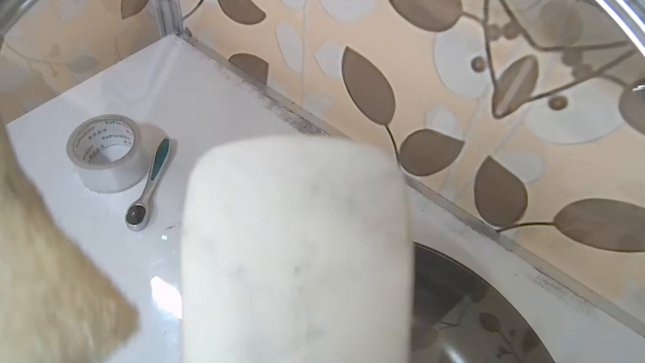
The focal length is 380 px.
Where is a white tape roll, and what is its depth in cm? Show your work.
Location: (106, 151)
Edges: (91, 119), (126, 189)
Apparent span = √((126 - 91)² + (189 - 119)²) = 78 px
Actual span ≈ 11.3 cm
Distance = focal length · actual span / apparent span = 380 · 11.3 / 78 = 55.1 cm
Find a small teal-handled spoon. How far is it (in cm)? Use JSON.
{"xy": [136, 218], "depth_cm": 50.0}
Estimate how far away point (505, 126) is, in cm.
44.6
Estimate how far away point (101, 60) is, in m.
0.693
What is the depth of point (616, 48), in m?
0.350
